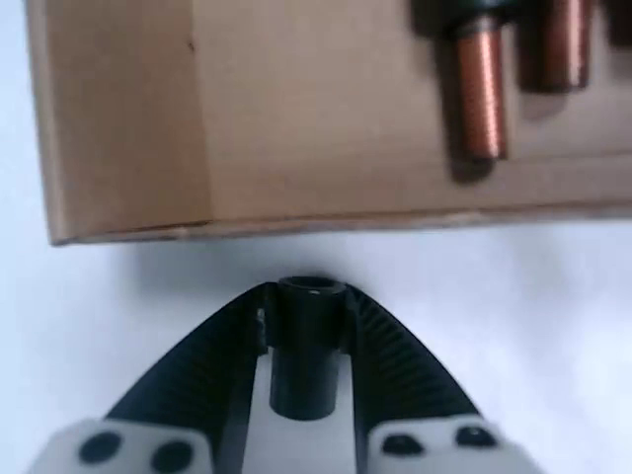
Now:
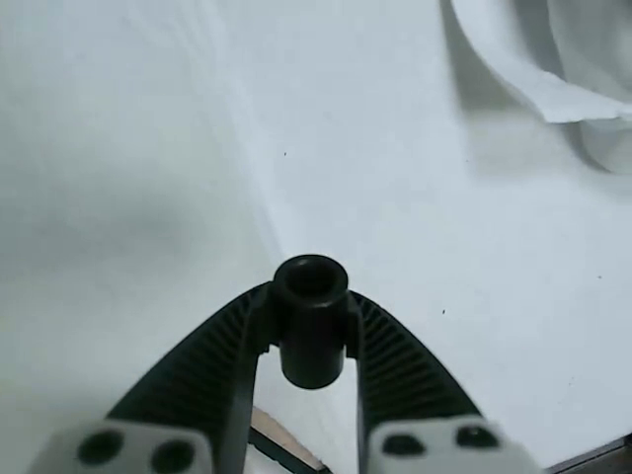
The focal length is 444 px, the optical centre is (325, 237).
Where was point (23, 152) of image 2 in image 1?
out of view
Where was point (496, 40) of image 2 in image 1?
out of view
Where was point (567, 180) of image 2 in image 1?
out of view
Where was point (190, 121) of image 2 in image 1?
out of view
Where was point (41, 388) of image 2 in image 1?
out of view
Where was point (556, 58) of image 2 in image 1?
out of view
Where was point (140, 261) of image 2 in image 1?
out of view
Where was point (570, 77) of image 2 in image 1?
out of view
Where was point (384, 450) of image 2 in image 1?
on the gripper
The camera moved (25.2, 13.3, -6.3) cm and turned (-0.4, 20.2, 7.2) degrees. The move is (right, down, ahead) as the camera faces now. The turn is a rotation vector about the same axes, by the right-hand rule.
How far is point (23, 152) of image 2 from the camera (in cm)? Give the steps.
Same point in image 1: out of view, so can't triangulate
Estimated depth ~ 19.5 cm
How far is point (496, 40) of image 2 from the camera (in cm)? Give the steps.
Same point in image 1: out of view, so can't triangulate
Estimated depth ~ 19.7 cm
